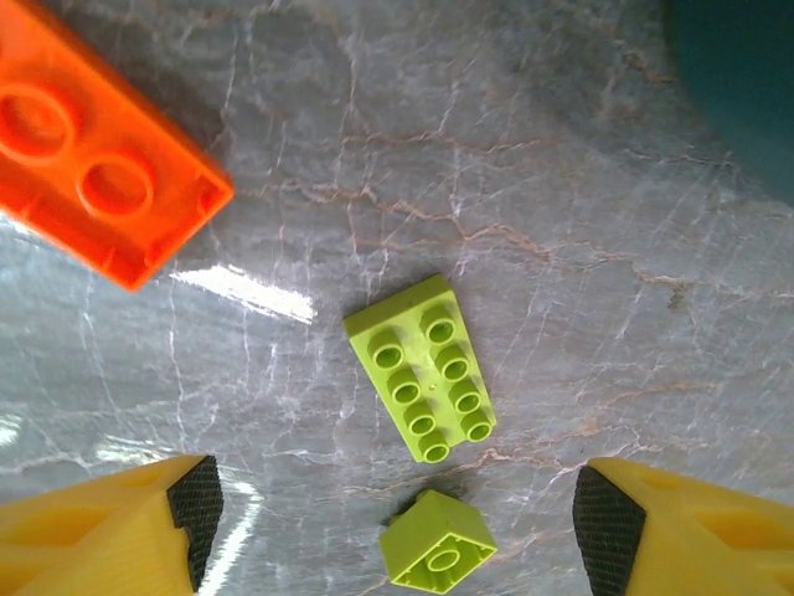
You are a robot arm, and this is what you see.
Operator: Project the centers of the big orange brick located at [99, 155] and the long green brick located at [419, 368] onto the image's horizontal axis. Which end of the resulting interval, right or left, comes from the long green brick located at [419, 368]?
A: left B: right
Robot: B
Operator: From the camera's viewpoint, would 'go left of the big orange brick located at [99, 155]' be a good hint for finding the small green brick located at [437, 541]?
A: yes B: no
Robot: B
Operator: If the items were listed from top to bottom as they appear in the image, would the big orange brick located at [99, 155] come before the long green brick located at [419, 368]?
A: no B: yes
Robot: B
